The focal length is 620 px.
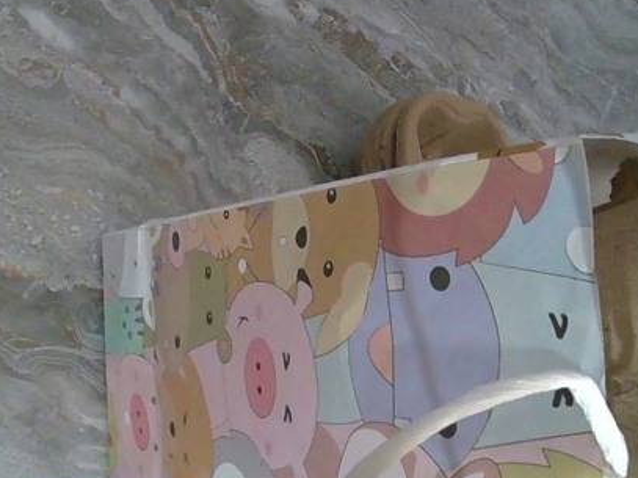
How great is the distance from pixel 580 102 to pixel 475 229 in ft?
1.819

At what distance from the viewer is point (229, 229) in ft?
0.782

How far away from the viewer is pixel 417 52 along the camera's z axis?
0.516 m

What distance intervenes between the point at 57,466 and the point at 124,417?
0.048m

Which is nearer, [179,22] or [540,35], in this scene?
[179,22]

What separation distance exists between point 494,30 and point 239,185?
0.310m

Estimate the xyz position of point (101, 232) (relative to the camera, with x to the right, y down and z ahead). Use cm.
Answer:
(-12.5, -0.4, 34.4)

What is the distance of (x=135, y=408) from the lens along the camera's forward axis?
0.990ft

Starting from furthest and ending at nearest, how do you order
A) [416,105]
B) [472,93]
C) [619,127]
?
[619,127], [472,93], [416,105]

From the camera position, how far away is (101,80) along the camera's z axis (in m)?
0.353

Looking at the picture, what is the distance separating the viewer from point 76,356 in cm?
32.7

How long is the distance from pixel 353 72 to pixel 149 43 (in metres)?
0.160

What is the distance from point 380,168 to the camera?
402 mm

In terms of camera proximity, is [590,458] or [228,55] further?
[228,55]

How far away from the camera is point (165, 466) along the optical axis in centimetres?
27.4

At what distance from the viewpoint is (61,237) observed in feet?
1.081

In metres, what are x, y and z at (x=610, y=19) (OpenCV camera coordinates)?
(0.305, -0.230, 0.699)

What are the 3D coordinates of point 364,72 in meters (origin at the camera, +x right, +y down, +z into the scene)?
(0.033, -0.124, 0.479)

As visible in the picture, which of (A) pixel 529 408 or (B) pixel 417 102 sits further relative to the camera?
(B) pixel 417 102

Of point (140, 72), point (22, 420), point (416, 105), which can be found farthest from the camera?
point (416, 105)

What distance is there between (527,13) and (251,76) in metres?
0.323

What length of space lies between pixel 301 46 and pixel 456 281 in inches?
12.67

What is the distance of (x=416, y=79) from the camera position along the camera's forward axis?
0.512 m
